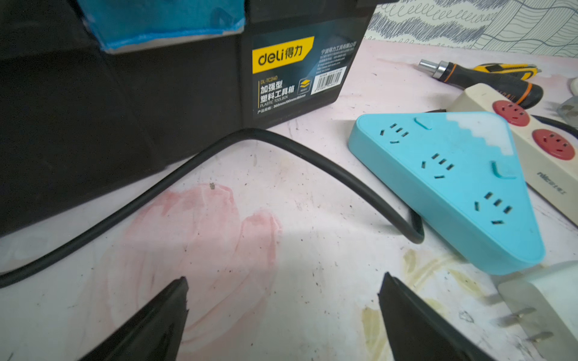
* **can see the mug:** false
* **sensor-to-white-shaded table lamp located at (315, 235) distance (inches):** not found
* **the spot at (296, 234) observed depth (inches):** 6.2
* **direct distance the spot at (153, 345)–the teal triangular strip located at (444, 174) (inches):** 7.8
